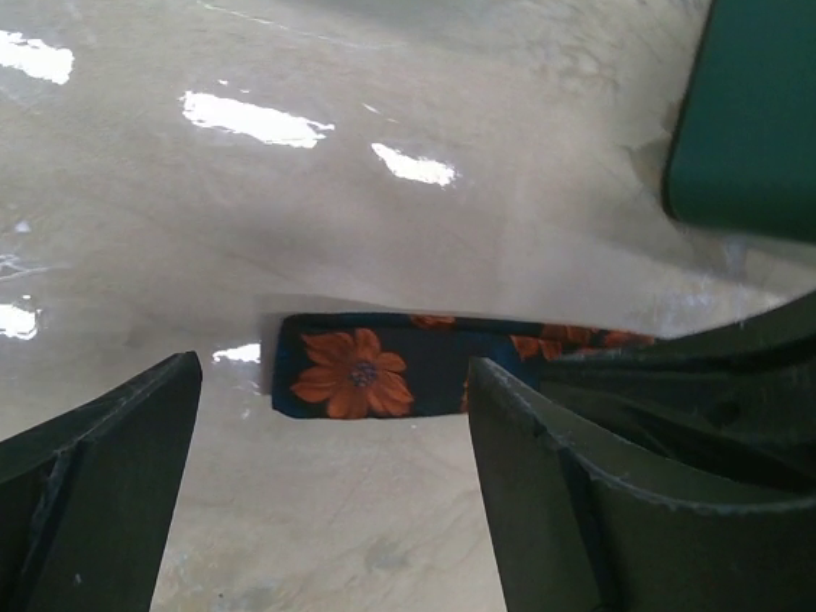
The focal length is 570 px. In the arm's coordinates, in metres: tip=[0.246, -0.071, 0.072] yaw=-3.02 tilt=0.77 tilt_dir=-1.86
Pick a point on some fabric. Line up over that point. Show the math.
Fabric: at (345, 365)
Going straight down, the gripper lands at: (285, 327)
Error right in the image ≈ 0.020 m
Error up in the image ≈ -0.013 m
Image right, in the arm's axes = (cos(yaw), sin(yaw)) = (cos(-3.02), sin(-3.02)) = (-0.993, -0.121)
Image up, in the arm's axes = (-sin(yaw), cos(yaw)) = (0.121, -0.993)
Move = error right × image right + error up × image up = 0.020 × (-0.993, -0.121) + (-0.013) × (0.121, -0.993) = (-0.021, 0.010) m
New position = tip + move = (0.246, -0.071) + (-0.021, 0.010) = (0.225, -0.061) m
Length of the move = √((-0.021)² + 0.010²) = 0.023 m
Already lined up (within 0.02 m)? 0.023 ≥ 0.02, so no
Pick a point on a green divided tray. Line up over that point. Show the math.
Green divided tray: at (740, 172)
Going straight down, the gripper lands at: (285, 327)
Error right in the image ≈ 0.188 m
Error up in the image ≈ 0.055 m
Image right, in the arm's axes = (cos(yaw), sin(yaw)) = (cos(-3.02), sin(-3.02)) = (-0.993, -0.121)
Image up, in the arm's axes = (-sin(yaw), cos(yaw)) = (0.121, -0.993)
Move = error right × image right + error up × image up = 0.188 × (-0.993, -0.121) + 0.055 × (0.121, -0.993) = (-0.180, -0.077) m
New position = tip + move = (0.246, -0.071) + (-0.180, -0.077) = (0.066, -0.148) m
Length of the move = √((-0.180)² + (-0.077)²) = 0.196 m
Already lined up (within 0.02 m)? 0.196 ≥ 0.02, so no
